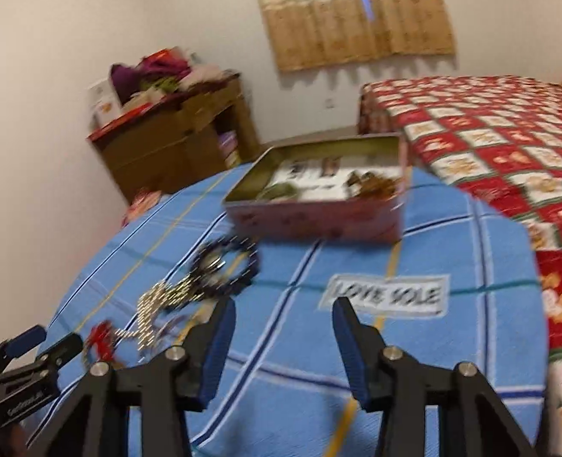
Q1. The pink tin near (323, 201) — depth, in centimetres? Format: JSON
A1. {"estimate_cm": 23.4}

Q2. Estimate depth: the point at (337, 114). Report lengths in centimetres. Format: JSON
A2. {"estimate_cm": 205.1}

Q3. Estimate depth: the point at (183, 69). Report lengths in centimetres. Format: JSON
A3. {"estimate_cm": 136.7}

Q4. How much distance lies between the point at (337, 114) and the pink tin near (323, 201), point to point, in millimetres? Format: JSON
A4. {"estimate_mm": 2092}

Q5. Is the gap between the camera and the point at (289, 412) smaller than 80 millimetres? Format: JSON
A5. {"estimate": false}

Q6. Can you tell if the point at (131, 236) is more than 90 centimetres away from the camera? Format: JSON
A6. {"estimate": false}

